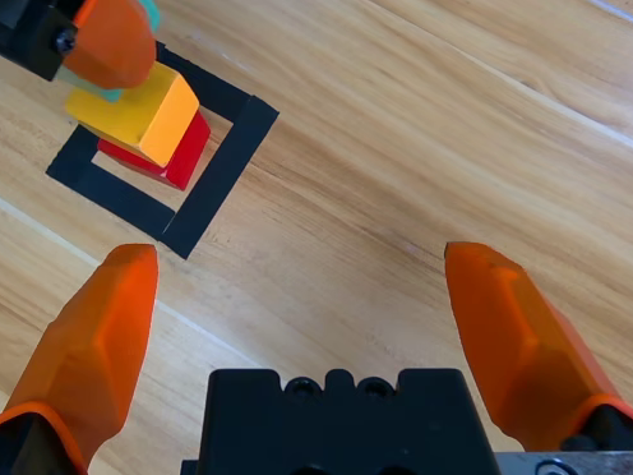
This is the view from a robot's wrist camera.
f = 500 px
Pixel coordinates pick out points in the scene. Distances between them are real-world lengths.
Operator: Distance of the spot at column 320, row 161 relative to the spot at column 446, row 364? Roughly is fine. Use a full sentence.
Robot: Between the spot at column 446, row 364 and the spot at column 320, row 161, the distance is 13 cm.
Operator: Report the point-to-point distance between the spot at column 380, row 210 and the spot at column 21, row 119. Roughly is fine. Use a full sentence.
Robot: The spot at column 21, row 119 lies at a distance from the spot at column 380, row 210 of about 22 cm.
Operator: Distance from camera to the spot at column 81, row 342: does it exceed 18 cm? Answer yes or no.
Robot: no
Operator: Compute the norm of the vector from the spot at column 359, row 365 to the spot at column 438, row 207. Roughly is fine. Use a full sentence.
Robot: Measured point to point, the spot at column 359, row 365 and the spot at column 438, row 207 are 10 cm apart.
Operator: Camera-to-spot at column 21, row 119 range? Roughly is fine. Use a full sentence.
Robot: The camera depth at the spot at column 21, row 119 is 29 cm.
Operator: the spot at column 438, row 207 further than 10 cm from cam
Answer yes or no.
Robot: yes
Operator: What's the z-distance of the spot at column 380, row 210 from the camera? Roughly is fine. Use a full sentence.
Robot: In this image, the depth of the spot at column 380, row 210 is roughly 29 cm.
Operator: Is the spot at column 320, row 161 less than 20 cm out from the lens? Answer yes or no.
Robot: no
